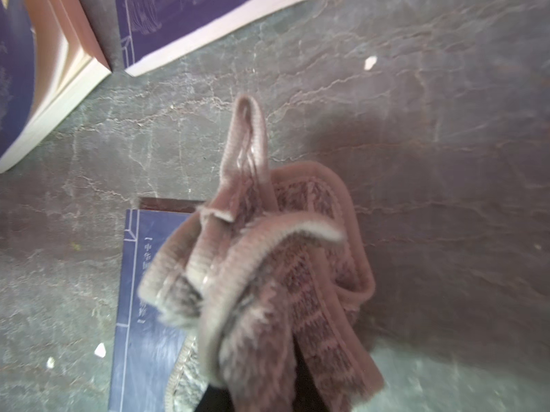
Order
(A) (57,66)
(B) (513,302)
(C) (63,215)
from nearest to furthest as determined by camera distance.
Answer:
1. (B) (513,302)
2. (A) (57,66)
3. (C) (63,215)

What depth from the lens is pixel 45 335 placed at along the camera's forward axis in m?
0.167

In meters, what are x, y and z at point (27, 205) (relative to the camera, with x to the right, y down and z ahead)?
(-0.204, 0.000, 0.179)

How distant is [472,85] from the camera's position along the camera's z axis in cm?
12.0

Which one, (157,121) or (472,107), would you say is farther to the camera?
(157,121)

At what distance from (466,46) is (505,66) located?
0.064ft

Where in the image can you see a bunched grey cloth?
(258,285)

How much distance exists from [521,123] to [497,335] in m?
0.093

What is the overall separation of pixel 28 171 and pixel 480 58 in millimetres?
317

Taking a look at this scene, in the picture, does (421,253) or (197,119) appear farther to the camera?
(197,119)

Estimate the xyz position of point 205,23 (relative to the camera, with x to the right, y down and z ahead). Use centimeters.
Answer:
(-4.4, -10.5, 13.9)

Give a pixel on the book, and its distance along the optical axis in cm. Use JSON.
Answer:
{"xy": [147, 339], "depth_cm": 13.8}

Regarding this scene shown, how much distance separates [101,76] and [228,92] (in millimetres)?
104

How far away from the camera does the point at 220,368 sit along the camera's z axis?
6.1 cm

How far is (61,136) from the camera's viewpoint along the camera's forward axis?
0.176 meters

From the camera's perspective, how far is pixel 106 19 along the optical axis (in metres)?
0.173

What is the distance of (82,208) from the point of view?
6.56 inches

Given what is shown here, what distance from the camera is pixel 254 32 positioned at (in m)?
0.146

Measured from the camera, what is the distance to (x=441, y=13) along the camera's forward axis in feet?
0.408
